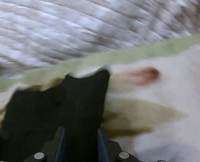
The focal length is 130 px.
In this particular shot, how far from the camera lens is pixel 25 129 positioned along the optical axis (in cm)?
18.6

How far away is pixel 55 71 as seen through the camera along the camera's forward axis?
34.5 cm

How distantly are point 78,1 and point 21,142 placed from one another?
0.344 metres

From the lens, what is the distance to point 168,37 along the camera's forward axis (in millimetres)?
283

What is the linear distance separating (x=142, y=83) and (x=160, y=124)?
0.078 metres

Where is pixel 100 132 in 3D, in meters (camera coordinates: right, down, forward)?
(0.001, 0.045, 0.107)

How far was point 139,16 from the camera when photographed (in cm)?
27.8

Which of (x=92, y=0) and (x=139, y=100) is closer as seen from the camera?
(x=139, y=100)

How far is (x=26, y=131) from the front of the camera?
0.182 metres

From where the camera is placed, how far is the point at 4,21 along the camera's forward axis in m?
0.342

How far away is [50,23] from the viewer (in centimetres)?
33.2

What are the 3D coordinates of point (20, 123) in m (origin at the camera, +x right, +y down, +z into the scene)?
(-0.144, 0.075, 0.194)

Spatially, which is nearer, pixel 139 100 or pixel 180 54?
pixel 139 100

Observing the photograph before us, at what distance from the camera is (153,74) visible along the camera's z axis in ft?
0.699

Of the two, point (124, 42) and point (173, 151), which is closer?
point (173, 151)

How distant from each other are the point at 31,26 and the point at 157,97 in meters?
0.395

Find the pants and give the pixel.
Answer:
[72,109]

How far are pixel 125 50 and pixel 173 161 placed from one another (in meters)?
0.246
